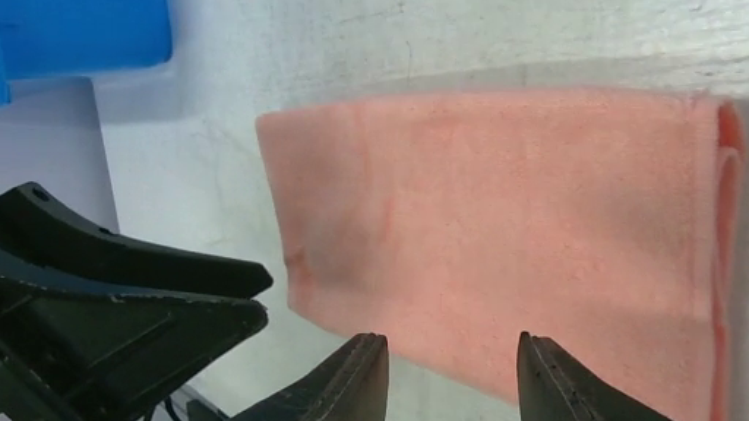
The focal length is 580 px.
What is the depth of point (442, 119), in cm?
23.1
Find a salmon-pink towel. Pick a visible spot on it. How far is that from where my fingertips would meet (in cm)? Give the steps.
Where the fingertips would meet: pixel (442, 339), depth ≈ 14.9 cm
Salmon-pink towel: pixel (451, 224), depth ≈ 24.1 cm
Forward = object depth - fingertip depth = 24.1 - 14.9 = 9.2 cm
Right of the fingertips ≈ 0.2 cm
Down from the fingertips ≈ -3.7 cm
Distance = √(forward² + right² + down²) = √(9.2² + 0.2² + (-3.7)²) = 9.9 cm
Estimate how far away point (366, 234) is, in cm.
28.5
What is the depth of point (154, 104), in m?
0.511
